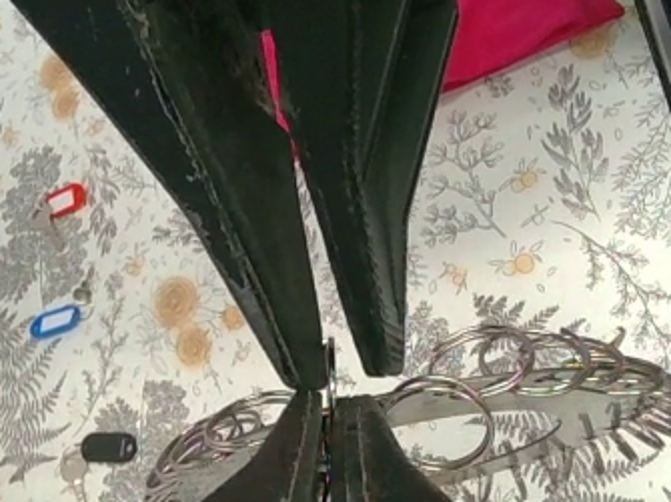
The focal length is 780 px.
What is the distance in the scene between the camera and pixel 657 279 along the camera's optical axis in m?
0.459

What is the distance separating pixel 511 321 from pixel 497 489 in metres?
0.104

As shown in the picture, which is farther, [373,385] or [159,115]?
[373,385]

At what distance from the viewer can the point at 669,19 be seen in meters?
0.502

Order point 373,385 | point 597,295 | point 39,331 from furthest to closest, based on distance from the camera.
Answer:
point 39,331 > point 373,385 > point 597,295

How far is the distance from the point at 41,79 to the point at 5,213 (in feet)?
0.437

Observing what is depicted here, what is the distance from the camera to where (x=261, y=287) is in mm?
132

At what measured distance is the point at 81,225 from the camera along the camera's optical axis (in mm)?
656

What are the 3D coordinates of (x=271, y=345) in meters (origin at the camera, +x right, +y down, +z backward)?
(-0.011, 0.017, -0.138)

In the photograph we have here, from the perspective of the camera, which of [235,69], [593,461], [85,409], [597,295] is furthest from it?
[85,409]

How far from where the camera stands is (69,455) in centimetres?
58.3

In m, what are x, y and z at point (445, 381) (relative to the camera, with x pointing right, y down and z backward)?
(0.069, 0.082, -0.486)

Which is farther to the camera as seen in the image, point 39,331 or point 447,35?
point 39,331

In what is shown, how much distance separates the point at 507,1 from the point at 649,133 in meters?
0.135

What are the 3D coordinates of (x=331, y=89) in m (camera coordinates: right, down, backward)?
(-0.001, -0.023, -0.112)

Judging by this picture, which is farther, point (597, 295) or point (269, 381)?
point (269, 381)

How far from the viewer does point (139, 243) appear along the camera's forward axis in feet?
2.048

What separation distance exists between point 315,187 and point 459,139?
0.435 m

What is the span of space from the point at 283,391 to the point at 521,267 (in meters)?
0.180

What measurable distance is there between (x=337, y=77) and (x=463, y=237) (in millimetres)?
415

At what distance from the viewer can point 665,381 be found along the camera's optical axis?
0.437 metres

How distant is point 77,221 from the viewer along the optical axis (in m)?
0.659

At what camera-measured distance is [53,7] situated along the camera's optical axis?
109 mm
